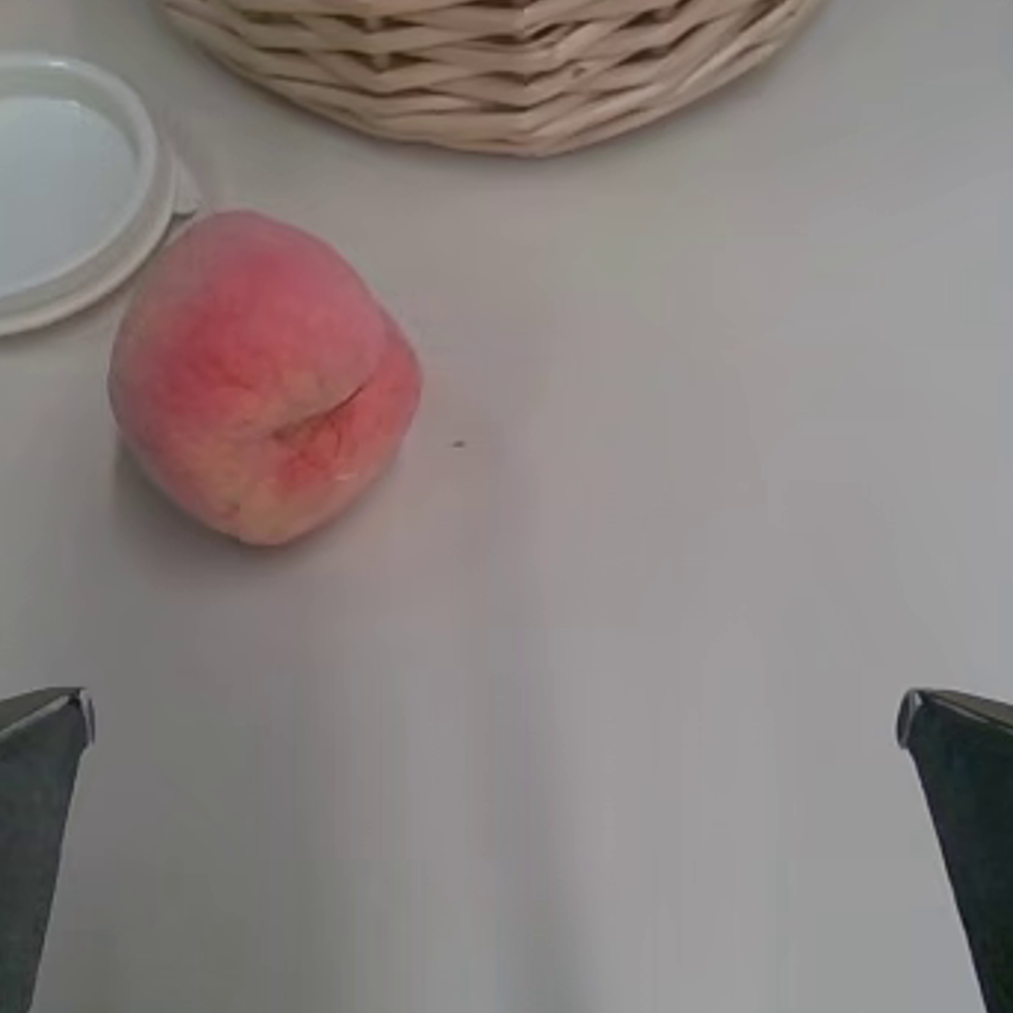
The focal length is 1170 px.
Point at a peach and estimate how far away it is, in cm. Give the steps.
Position in the image: (268, 386)
Opposite edges: (148, 269), (365, 487)
Apparent size = √((365 - 148)² + (487 - 269)²) = 308 px
Real size ≈ 5.7 cm
Distance from the camera = focal length · real size / apparent size = 1170 · 5.7 / 308 = 21.7 cm
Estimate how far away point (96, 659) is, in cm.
23.5
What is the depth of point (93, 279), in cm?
27.7
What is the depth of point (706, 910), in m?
0.207
